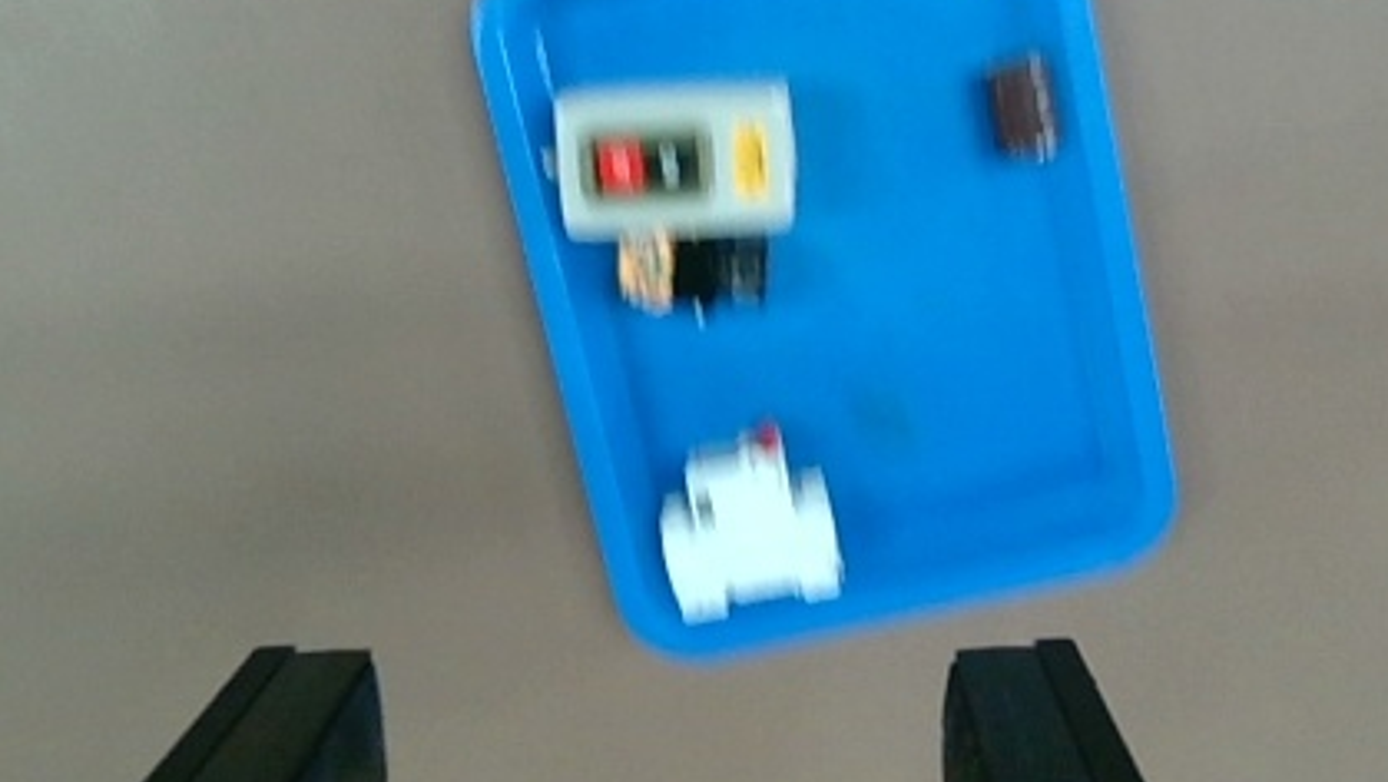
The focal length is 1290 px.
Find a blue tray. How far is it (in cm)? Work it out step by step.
Location: (945, 349)
Endpoints: (545, 322), (1122, 187)
Apparent size = √((1122 − 545)² + (322 − 187)²) = 593 px
Real size ≈ 26.2 cm
Distance from the camera = focal length × real size / apparent size = 1290 × 26.2 / 593 = 57.0 cm
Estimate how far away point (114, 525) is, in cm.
61.8
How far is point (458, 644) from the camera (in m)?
0.629
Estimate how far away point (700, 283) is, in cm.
56.6
